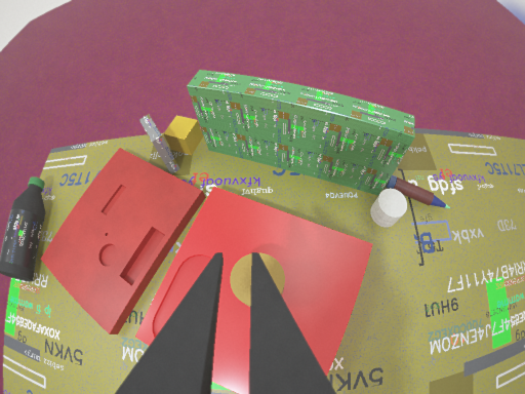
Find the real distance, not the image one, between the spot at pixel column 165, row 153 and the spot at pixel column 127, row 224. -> about 10.4 centimeters
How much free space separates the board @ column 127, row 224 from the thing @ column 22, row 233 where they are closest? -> about 1.6 centimeters
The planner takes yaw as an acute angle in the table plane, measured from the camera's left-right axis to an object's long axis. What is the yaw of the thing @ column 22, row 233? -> about 86 deg
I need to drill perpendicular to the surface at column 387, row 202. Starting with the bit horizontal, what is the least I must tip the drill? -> about 90 deg
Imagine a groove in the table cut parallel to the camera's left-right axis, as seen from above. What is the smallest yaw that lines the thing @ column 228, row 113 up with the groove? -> about 19 deg
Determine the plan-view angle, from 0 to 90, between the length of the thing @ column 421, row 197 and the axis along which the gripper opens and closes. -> about 27 deg
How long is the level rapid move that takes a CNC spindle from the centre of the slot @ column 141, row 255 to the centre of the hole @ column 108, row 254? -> about 5.0 centimeters
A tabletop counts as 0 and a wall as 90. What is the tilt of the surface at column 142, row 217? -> about 0 deg
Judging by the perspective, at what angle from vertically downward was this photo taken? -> about 28 deg
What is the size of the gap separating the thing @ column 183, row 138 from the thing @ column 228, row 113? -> about 2.0 centimeters
